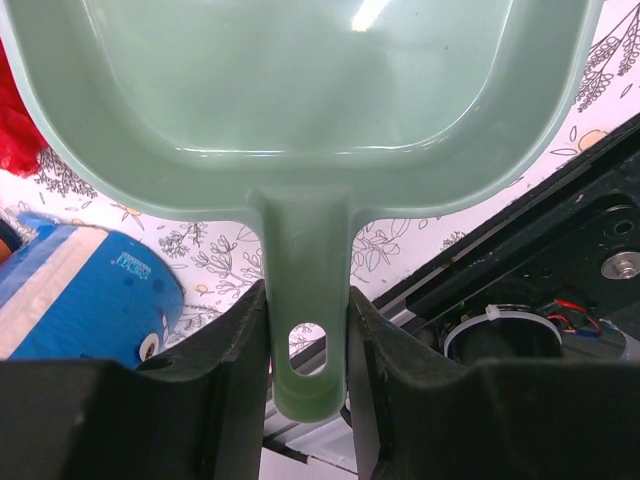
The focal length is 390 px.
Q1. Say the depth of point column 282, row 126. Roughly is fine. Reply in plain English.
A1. Measured from the camera, point column 282, row 126 is 0.13 metres away.

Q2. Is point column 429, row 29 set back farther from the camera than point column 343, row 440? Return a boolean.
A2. false

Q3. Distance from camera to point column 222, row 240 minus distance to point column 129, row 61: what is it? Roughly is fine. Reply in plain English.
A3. How much farther point column 222, row 240 is than point column 129, row 61 from the camera: 0.11 metres.

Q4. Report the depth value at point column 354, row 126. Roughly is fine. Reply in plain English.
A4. Point column 354, row 126 appears at a camera distance of 0.14 metres.

